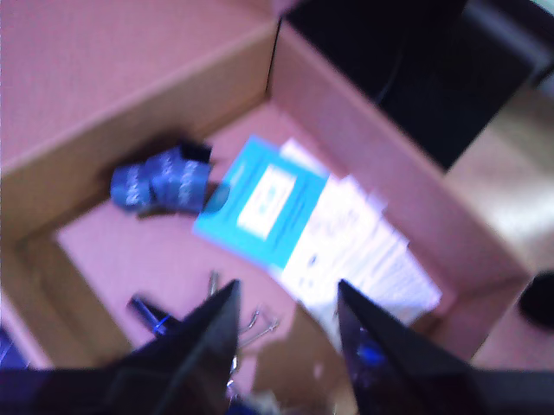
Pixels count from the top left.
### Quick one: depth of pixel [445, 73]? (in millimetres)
338

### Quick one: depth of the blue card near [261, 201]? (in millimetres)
267

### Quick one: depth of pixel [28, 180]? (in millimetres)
196

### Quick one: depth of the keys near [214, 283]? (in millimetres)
239

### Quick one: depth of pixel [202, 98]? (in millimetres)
244

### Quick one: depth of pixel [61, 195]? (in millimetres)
222

